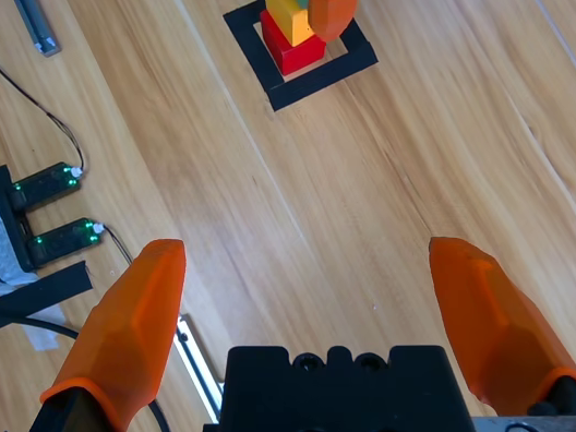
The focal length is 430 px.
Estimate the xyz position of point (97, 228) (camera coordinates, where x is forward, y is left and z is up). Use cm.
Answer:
(34.9, 15.5, -1.0)

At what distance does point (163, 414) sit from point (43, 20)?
350mm

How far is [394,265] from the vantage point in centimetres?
35.4

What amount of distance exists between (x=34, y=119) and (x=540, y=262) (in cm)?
45.1

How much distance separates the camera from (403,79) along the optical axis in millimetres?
376

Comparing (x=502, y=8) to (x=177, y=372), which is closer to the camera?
(x=177, y=372)

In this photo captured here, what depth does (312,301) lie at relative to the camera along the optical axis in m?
0.35

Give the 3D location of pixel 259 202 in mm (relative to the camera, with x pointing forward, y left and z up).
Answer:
(363, 24, 11)

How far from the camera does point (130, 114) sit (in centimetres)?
37.4

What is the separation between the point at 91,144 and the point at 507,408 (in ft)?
1.20

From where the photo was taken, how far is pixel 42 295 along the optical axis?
0.35 meters

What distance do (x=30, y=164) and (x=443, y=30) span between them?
380mm

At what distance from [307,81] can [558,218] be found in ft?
0.80

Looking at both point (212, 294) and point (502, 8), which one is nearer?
point (212, 294)

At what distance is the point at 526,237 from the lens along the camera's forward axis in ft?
1.17

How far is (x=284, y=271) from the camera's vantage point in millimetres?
355

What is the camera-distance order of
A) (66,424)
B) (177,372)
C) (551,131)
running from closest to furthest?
(66,424) → (177,372) → (551,131)

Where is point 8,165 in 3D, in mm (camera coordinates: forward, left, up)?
(368, 241, 44)

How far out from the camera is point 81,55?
38.2 centimetres

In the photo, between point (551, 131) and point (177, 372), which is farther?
point (551, 131)

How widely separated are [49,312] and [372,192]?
28.8 cm

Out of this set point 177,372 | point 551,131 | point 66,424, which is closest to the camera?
point 66,424

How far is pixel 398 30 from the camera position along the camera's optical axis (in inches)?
15.05
